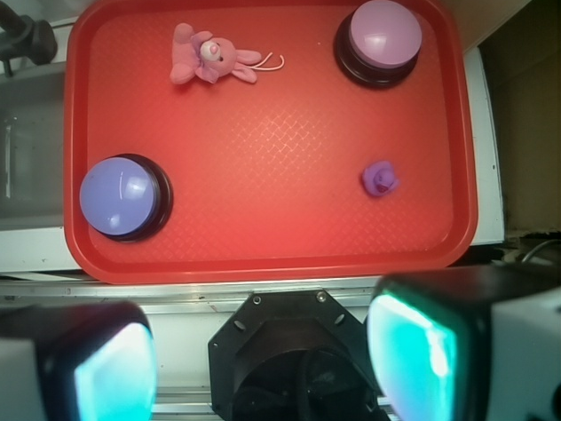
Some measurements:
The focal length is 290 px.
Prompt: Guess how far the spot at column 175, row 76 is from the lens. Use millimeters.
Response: Approx. 305 mm.

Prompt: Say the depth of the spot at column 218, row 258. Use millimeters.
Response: Approx. 310 mm.

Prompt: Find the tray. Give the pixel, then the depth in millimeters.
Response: column 262, row 131, 322 mm

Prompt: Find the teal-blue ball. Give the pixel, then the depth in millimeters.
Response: I can't see the teal-blue ball here.

